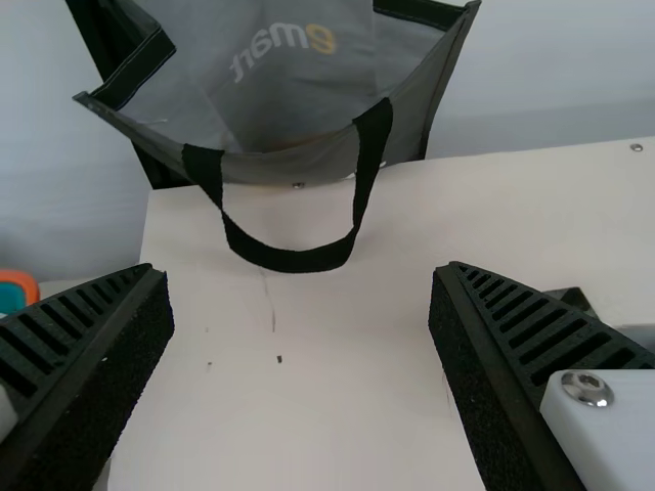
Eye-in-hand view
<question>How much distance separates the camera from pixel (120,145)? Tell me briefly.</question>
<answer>Looks like 611 millimeters.</answer>
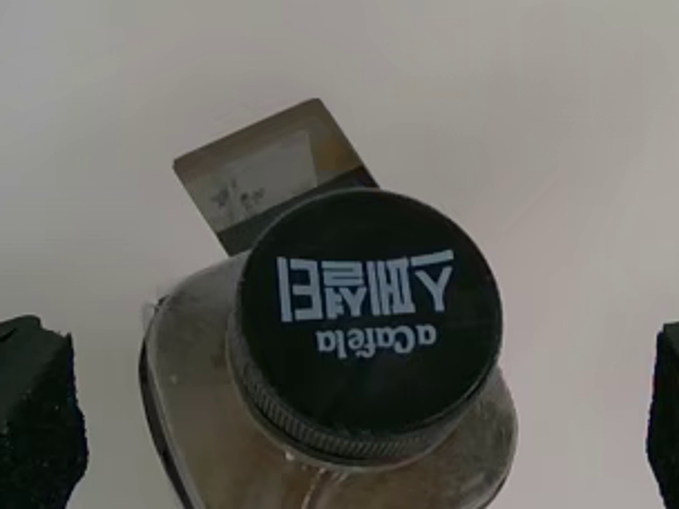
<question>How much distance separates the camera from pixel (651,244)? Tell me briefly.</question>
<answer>Looks like 331 millimeters.</answer>
